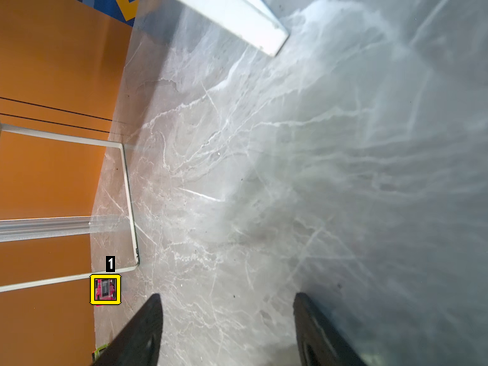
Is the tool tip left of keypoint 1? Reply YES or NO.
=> NO
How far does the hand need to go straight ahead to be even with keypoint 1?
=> Roughly 20 cm ahead of the tips.
